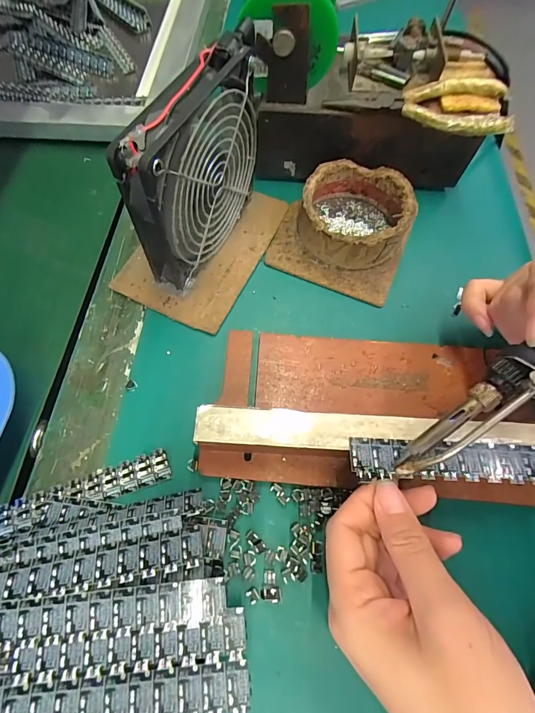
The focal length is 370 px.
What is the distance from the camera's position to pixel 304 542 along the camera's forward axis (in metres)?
0.22

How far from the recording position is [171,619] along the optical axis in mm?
184

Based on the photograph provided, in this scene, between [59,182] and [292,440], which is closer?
[292,440]

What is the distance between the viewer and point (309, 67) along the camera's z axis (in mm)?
251

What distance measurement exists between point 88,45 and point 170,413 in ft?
1.58

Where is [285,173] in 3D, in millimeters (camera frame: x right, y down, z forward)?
(15, -169, 326)

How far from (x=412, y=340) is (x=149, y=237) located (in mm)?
197

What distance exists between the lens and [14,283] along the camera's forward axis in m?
0.29

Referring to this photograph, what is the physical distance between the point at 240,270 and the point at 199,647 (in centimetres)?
23.6

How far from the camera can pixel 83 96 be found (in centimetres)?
36.4

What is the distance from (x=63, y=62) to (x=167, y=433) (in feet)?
1.48

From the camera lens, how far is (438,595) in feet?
0.53

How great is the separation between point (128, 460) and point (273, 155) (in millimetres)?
270

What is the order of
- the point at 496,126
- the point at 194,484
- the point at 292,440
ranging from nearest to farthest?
the point at 292,440, the point at 194,484, the point at 496,126

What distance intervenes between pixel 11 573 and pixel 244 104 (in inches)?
11.79

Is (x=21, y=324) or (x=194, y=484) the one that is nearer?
(x=194, y=484)

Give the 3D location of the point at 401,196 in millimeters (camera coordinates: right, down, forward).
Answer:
(104, -126, 286)

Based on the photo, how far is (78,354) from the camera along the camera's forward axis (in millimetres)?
262

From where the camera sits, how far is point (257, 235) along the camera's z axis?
306 millimetres

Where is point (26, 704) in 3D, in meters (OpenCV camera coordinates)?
(-0.109, 0.155, 0.168)

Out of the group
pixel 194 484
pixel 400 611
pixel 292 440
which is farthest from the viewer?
pixel 194 484

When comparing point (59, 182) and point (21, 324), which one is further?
point (59, 182)

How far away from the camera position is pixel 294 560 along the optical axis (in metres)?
0.22
